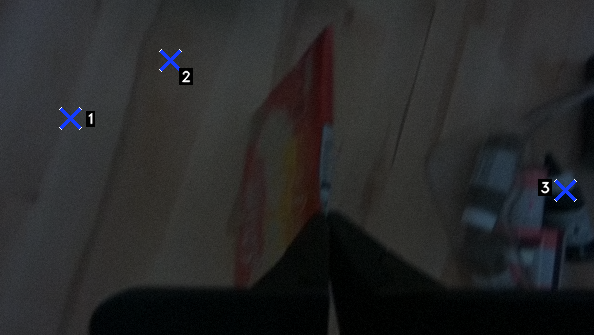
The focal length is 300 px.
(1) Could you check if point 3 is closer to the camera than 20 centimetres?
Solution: no
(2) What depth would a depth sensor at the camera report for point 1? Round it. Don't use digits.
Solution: twenty-two centimetres
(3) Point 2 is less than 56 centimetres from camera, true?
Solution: yes
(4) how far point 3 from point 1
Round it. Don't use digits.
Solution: forty-five centimetres
